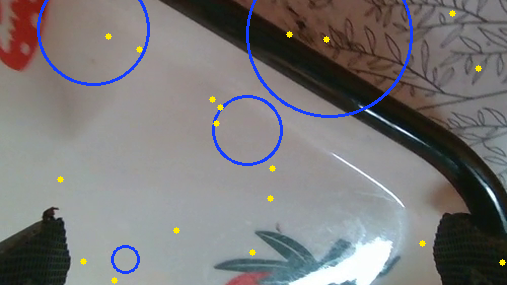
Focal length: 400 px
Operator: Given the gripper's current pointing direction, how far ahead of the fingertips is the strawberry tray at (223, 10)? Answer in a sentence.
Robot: The along-axis distance from the fingertips to the strawberry tray at (223, 10) works out to 0.028 m.
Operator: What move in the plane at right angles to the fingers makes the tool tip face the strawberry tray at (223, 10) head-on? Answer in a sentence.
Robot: Relative to where the gripper currently aims, the strawberry tray at (223, 10) lies 0.007 m to the left and 0.048 m up.
